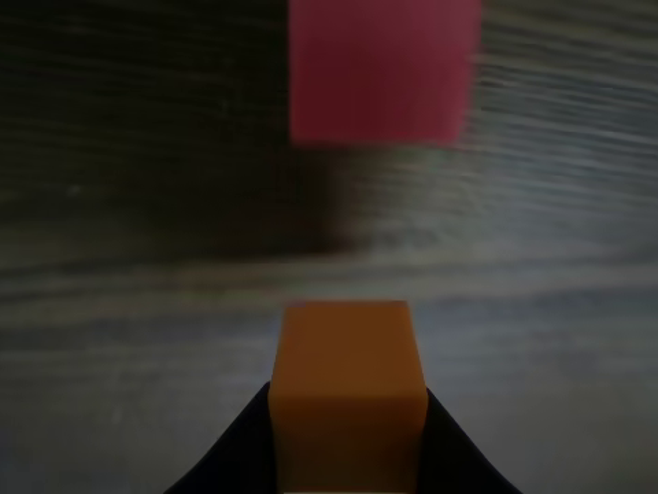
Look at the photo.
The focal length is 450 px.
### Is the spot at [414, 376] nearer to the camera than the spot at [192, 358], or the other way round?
The spot at [414, 376].

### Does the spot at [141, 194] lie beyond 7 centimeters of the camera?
Yep.

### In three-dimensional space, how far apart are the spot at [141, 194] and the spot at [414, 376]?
8.9 centimeters.

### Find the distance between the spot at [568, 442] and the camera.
16.9 centimeters.

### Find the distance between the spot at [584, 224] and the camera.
13.0 centimeters.

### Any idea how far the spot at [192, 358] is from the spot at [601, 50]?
14.7 centimeters.

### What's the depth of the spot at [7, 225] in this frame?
12.5 centimeters.

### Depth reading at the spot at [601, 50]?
11.0 centimeters.

